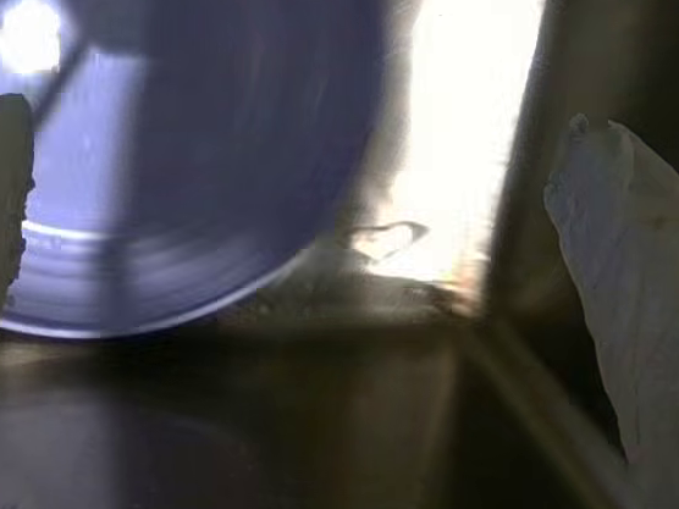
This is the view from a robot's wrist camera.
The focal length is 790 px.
How far is the surface at column 656, row 112 to the surface at column 269, row 317? Measure in inches. Tell me briefly.
=> Approximately 5.9 inches.
Not the pixel distance, the real one: how far is the plate at column 71, row 33 from the surface at column 94, row 225? Measure in inches. Tell me briefly.
=> I get 2.7 inches.
The surface at column 269, row 317 and the plate at column 71, row 33: which of them is farther from the lens? Tell me briefly.
=> The surface at column 269, row 317 is farther.
